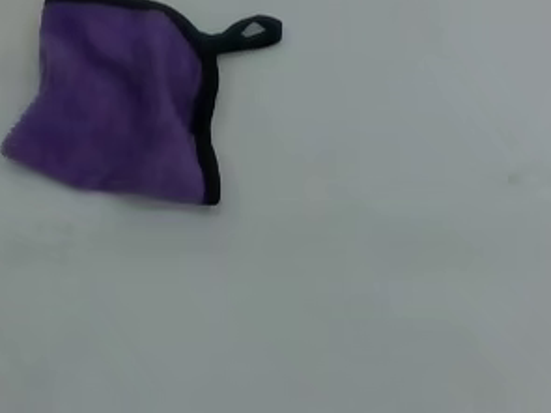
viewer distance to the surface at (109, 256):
54.0 centimetres
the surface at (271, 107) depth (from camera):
59.6 centimetres
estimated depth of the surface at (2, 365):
50.5 centimetres
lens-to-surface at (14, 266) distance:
53.3 centimetres
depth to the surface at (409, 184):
57.5 centimetres
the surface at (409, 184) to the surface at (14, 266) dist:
20.0 centimetres
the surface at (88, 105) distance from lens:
57.1 centimetres
